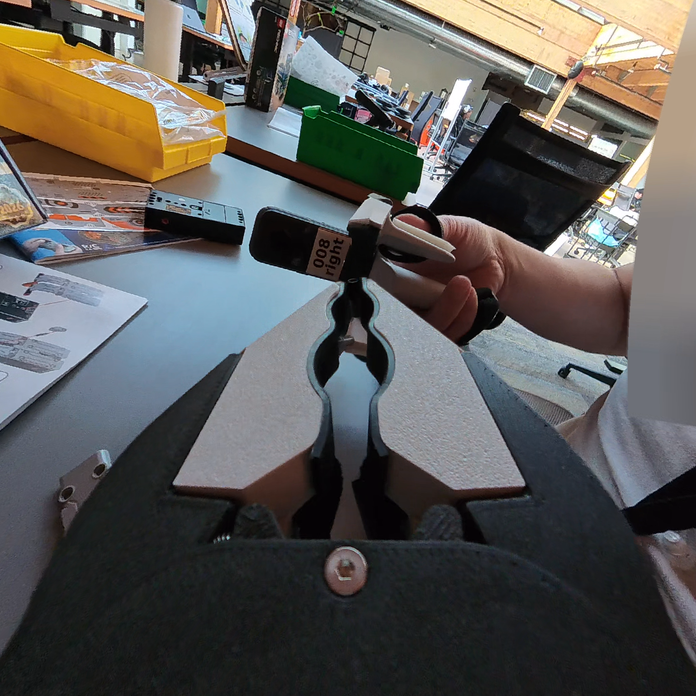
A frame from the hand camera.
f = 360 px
the surface at [260, 258] camera depth = 11.4 inches
the surface at [551, 484] z-depth = 2.6 inches
dist the surface at [260, 258] to the surface at [301, 68] = 60.5 inches
lens-to-surface at [220, 188] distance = 22.1 inches
spatial distance the surface at [597, 465] to the surface at [220, 188] = 23.3 inches
